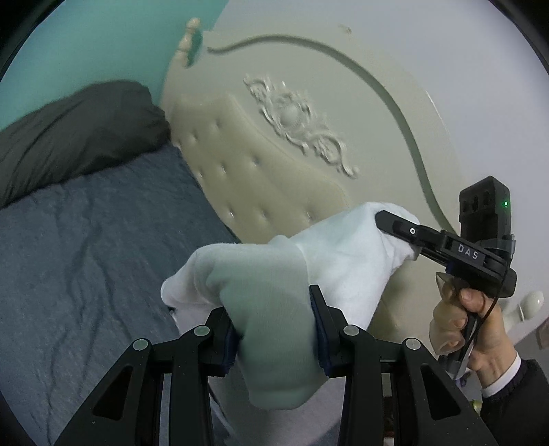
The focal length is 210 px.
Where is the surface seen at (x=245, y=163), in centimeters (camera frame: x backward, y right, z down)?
(-53.8, -8.1, -17.8)

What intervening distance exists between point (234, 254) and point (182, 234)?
1.747ft

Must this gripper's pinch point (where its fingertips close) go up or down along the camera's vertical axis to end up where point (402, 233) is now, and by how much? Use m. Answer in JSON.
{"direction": "up", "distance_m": 0.032}

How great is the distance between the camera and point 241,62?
0.444 m

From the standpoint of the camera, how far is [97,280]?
37.2 cm

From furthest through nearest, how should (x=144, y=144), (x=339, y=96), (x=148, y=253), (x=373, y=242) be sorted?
1. (x=144, y=144)
2. (x=148, y=253)
3. (x=339, y=96)
4. (x=373, y=242)

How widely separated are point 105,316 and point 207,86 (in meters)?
0.723

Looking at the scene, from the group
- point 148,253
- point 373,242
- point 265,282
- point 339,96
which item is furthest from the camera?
point 148,253

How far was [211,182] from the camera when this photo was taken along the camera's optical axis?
2.161ft

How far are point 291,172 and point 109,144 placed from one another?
616 millimetres

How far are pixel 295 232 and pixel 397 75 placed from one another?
1.342 ft

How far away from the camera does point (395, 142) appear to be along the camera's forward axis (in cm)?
30.8

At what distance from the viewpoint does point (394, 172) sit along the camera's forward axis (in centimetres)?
32.8

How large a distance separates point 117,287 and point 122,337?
12.6cm

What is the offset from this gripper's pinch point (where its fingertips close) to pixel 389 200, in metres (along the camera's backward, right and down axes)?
(-0.220, 0.213, -0.091)

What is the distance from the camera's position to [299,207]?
1.551ft

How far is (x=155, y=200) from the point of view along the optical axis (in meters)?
0.593

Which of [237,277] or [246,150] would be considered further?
[246,150]

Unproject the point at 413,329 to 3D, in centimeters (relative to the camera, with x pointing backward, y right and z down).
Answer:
(-38.1, 32.7, 23.4)

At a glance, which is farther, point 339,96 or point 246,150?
point 246,150

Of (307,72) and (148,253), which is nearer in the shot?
(307,72)

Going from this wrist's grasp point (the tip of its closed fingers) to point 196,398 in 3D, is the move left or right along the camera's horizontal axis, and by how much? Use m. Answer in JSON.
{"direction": "left", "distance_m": 0.023}

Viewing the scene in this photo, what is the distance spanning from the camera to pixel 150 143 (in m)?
0.636

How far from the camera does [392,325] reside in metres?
0.417

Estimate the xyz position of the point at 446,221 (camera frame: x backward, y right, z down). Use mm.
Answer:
(-286, 306, -16)

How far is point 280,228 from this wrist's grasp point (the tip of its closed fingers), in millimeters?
399

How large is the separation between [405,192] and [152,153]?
2.722ft
